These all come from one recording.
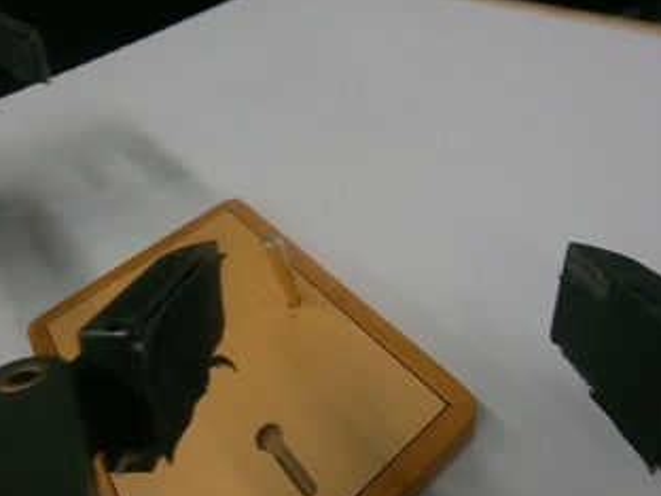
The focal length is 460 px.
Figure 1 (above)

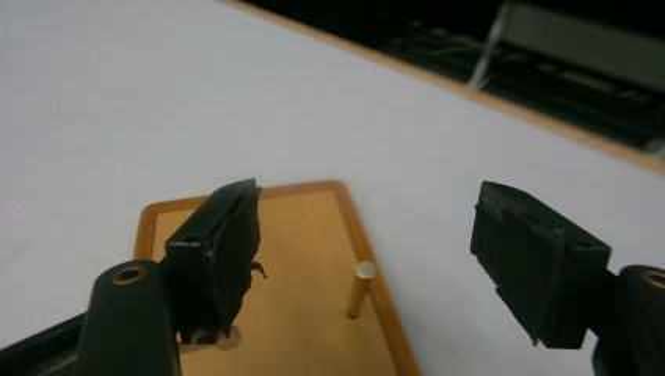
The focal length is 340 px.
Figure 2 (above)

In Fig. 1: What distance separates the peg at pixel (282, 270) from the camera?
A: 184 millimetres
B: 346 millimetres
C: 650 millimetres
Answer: A
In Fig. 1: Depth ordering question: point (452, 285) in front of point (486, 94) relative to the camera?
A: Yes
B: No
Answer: A
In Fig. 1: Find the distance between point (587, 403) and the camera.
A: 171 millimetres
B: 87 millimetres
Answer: A
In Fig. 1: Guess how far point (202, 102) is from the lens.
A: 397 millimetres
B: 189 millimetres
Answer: A
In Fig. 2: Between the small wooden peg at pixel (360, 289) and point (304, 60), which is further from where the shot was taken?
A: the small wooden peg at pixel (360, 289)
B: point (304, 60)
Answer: B
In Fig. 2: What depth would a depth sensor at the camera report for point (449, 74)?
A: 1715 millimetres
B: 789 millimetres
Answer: A
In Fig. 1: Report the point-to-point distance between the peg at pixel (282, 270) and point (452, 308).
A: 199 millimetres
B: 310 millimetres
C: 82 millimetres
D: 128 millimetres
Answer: C
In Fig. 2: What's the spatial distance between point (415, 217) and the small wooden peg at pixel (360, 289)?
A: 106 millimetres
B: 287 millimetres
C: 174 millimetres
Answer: A
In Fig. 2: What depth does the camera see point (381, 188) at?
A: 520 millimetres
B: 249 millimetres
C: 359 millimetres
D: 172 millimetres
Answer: B
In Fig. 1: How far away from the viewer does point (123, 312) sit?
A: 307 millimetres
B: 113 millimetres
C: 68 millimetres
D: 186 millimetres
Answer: C
